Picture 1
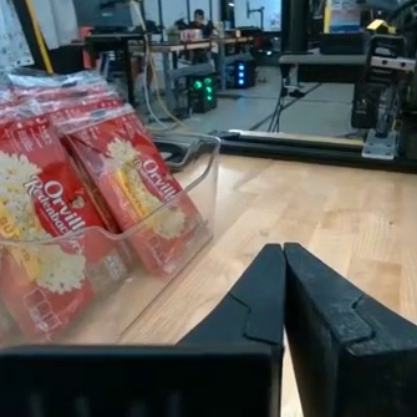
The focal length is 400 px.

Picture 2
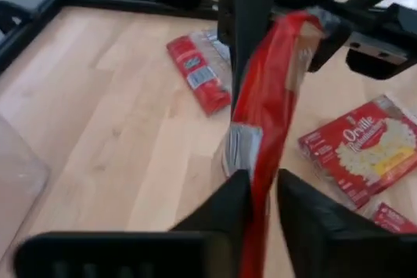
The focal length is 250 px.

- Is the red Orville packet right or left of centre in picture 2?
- Right.
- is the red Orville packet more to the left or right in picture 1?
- Left.
